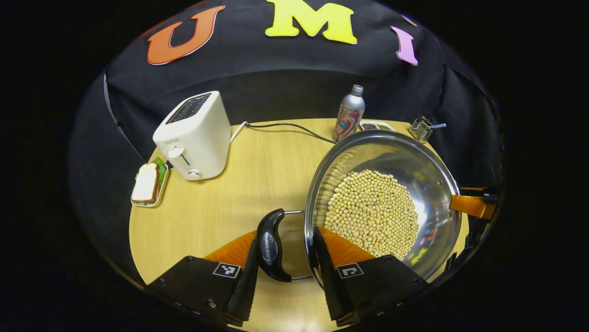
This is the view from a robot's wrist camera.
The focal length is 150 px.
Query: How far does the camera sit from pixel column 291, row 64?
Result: 39.5 centimeters from the camera.
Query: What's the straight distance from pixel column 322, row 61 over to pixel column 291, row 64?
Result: I get 11.8 centimeters.
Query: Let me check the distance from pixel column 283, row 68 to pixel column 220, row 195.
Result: That's roughly 49.1 centimeters.
